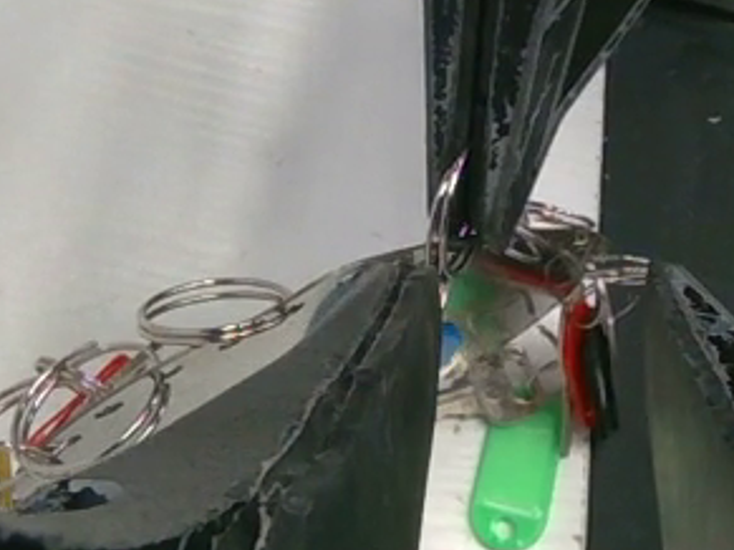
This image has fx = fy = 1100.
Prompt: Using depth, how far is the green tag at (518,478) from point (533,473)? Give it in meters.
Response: 0.005 meters.

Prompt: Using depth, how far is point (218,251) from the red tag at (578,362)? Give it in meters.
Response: 0.111 meters.

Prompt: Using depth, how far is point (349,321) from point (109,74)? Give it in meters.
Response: 0.247 meters.

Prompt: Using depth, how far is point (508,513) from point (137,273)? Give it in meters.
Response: 0.125 meters.

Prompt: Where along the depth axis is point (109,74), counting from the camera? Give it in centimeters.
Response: 34.6 centimeters.

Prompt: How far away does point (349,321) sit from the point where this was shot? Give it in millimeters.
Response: 121 millimeters.

